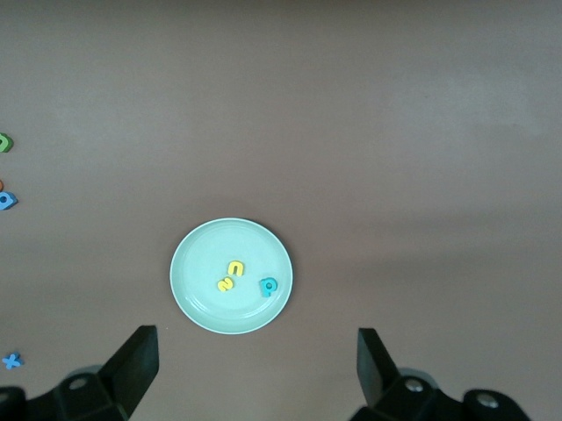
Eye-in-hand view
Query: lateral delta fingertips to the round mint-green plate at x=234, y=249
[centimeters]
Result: left: 6.5
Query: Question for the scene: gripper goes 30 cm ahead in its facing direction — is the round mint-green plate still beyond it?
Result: yes
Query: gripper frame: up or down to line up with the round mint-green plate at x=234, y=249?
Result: down
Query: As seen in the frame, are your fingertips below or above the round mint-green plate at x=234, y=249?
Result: below
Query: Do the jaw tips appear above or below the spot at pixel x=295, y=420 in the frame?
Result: above
